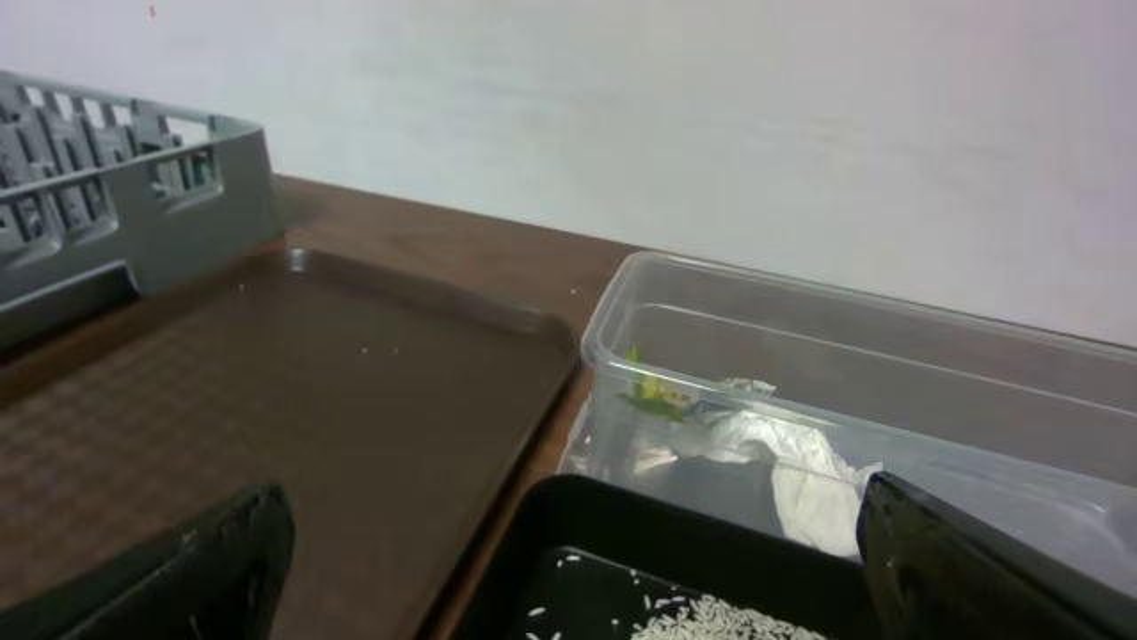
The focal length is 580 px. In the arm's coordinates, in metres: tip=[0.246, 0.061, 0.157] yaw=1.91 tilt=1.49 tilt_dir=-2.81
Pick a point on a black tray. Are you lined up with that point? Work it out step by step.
Black tray: pixel (590, 532)
Spot straight below the gripper: below the picture
Offset right in the picture ≈ 0.023 m
Offset up in the picture ≈ 0.129 m
Picture right, in the arm's axes = (cos(yaw), sin(yaw)) = (cos(1.91), sin(1.91)) = (-0.333, 0.943)
Picture up, in the arm's axes = (-sin(yaw), cos(yaw)) = (-0.943, -0.333)
Move = offset right × picture right + offset up × picture up = 0.023 × (-0.333, 0.943) + 0.129 × (-0.943, -0.333) = (-0.129, -0.021) m
New position = tip + move = (0.246, 0.061) + (-0.129, -0.021) = (0.117, 0.040) m
Distance to move = √((-0.129)² + (-0.021)²) = 0.131 m
Lined up (within 0.02 m)? 0.131 ≥ 0.02, so no
